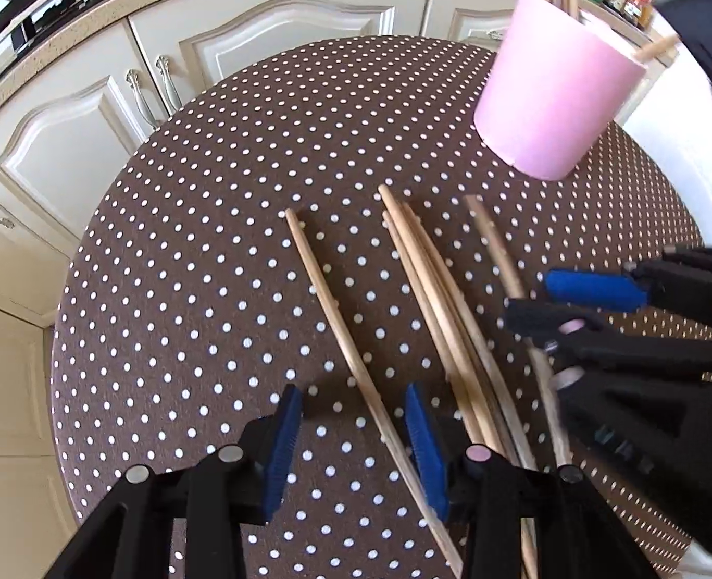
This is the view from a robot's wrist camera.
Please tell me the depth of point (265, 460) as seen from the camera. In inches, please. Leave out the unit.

2.8

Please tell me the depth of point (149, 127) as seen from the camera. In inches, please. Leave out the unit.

14.5

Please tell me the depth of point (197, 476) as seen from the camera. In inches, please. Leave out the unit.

2.4

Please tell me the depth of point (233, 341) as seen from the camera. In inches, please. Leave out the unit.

5.0

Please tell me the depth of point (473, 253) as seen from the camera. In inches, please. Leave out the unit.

5.8

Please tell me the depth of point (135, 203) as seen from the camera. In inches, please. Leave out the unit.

5.8

